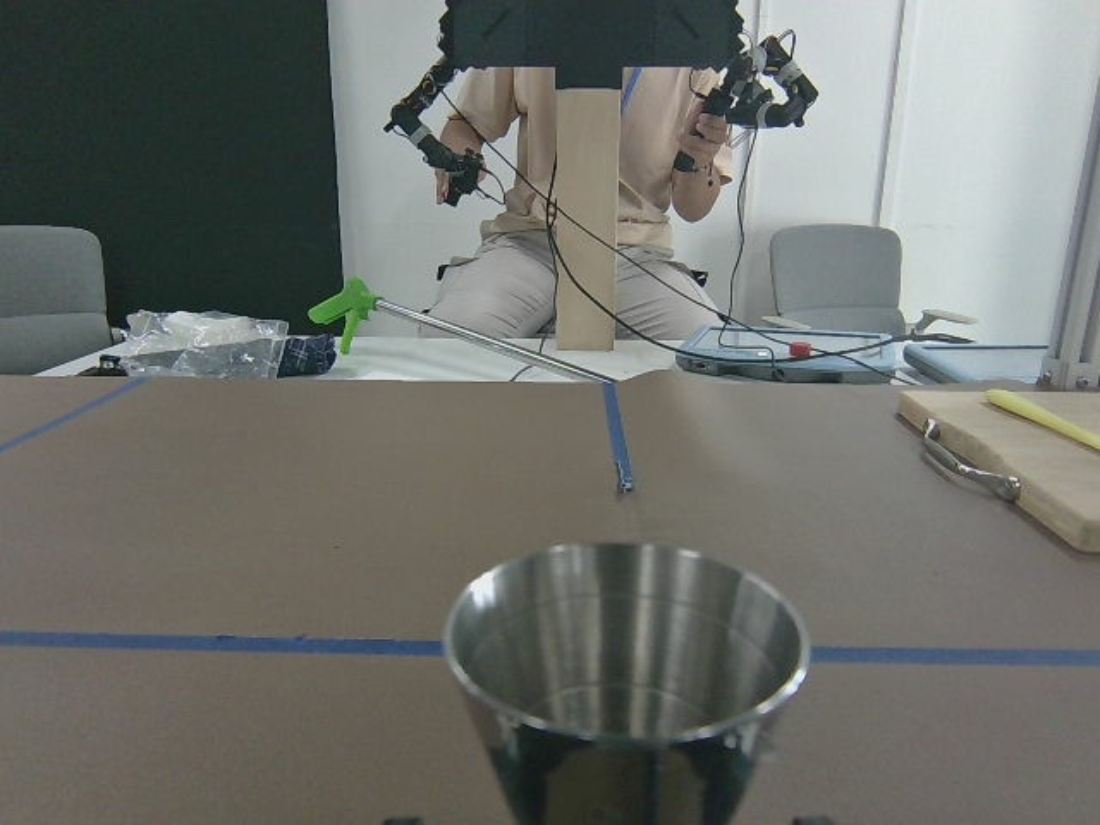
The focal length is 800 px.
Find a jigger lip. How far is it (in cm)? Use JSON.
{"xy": [518, 717], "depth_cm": 10.0}
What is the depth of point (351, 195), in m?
2.433
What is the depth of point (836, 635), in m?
0.314
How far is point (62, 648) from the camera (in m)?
0.303
